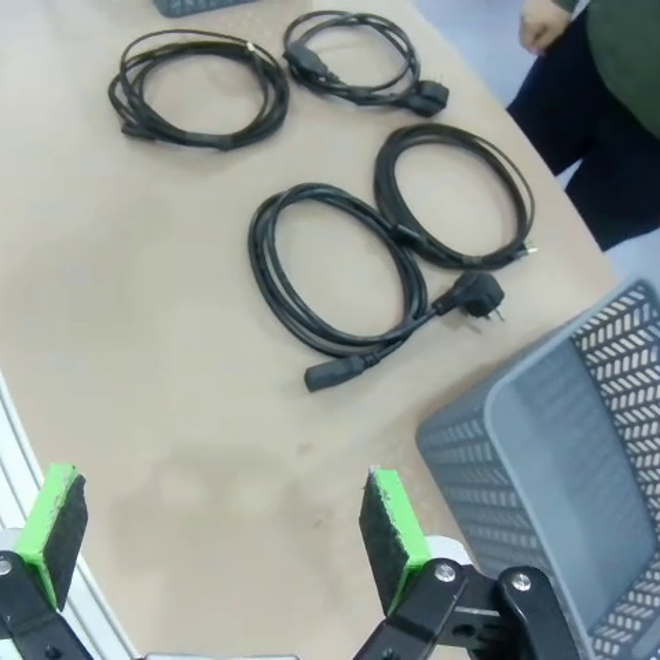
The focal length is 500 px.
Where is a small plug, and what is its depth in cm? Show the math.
Pixel: (475, 292)
Opposite edges: (468, 272), (468, 314)
Size in pixels = 314 - 272 = 42 px
Real size: about 3.6 cm
Distance from the camera = focal length * real size / size in pixels = 500 * 3.6 / 42 = 42.9 cm
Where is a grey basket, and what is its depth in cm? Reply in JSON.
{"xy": [565, 464], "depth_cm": 39.9}
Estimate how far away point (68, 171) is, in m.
0.417
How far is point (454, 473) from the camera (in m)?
0.346
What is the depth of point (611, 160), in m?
0.649
